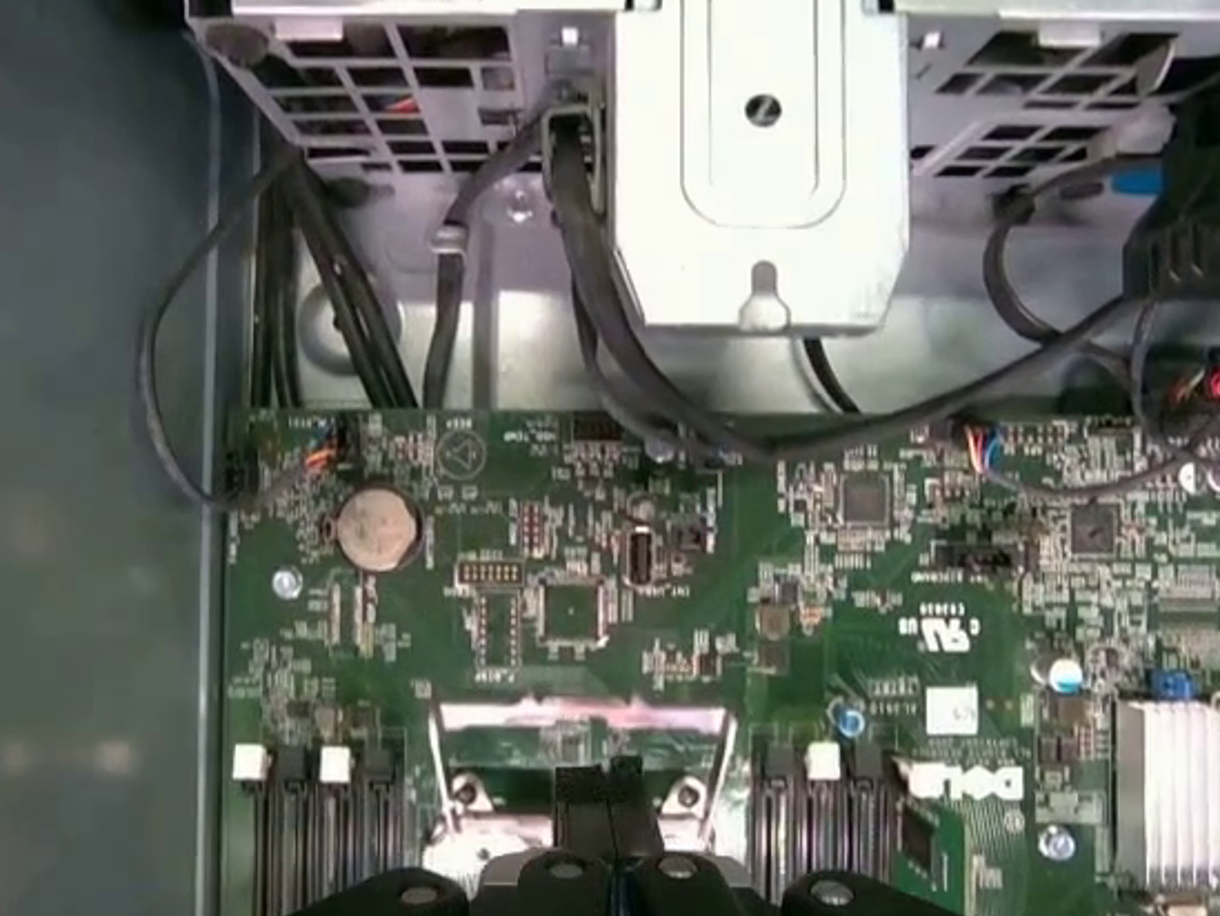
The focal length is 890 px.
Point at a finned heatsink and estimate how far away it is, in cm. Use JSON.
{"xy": [1190, 788], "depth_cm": 21.1}
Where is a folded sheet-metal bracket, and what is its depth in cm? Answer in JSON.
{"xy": [756, 143], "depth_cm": 14.3}
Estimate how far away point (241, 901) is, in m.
0.22
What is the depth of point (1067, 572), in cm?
22.2
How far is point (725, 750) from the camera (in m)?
0.22
